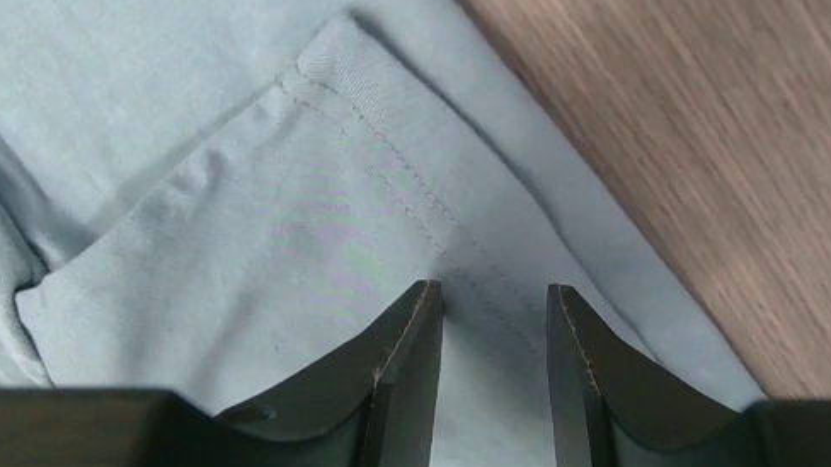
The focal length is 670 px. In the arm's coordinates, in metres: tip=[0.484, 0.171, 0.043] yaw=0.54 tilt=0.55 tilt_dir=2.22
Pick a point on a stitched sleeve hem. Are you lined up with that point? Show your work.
Stitched sleeve hem: at (365, 133)
Spot straight below the gripper: (495, 275)
Gap right in the image ≈ -0.030 m
Gap up in the image ≈ 0.033 m
Image right, in the arm's axes = (cos(yaw), sin(yaw)) = (cos(0.54), sin(0.54)) = (0.858, 0.514)
Image up, in the arm's axes = (-sin(yaw), cos(yaw)) = (-0.514, 0.858)
Move = gap right × image right + gap up × image up = -0.030 × (0.858, 0.514) + 0.033 × (-0.514, 0.858) = (-0.043, 0.013) m
Goal = tip + move = (0.484, 0.171) + (-0.043, 0.013) = (0.441, 0.184) m
Distance to move = √((-0.043)² + 0.013²) = 0.045 m
Lined up (within 0.02 m)? 0.045 ≥ 0.02, so no
